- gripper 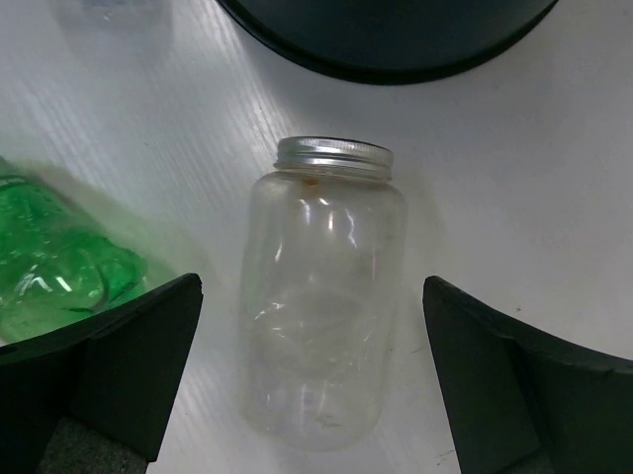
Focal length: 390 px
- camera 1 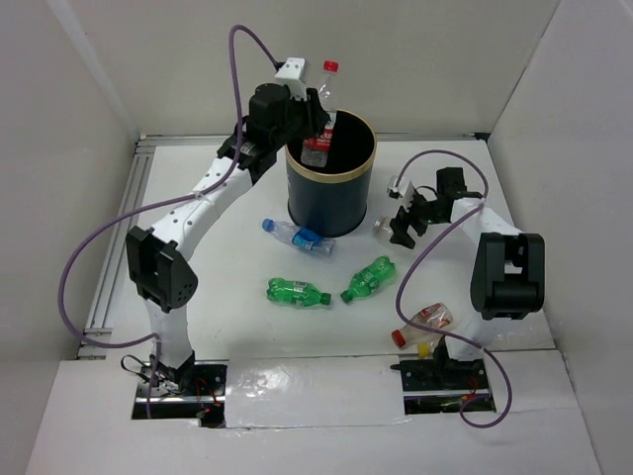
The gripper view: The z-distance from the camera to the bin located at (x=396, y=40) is 179 mm.
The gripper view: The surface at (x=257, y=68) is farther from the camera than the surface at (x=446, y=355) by 87 mm.
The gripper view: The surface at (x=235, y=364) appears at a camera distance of 214 mm.
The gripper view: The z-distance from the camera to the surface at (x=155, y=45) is 205 mm.
